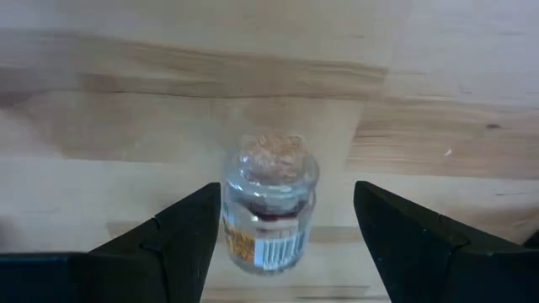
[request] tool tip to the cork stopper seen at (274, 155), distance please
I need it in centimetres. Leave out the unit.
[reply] 1.8
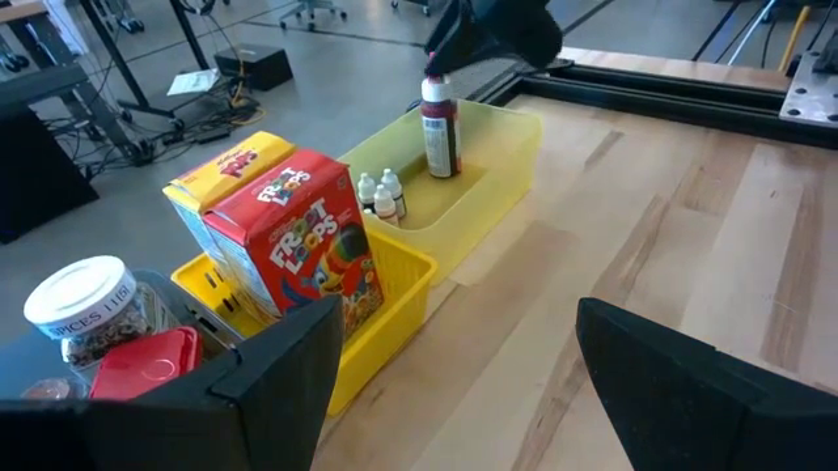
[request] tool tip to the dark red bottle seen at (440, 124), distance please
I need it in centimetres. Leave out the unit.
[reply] 31.0
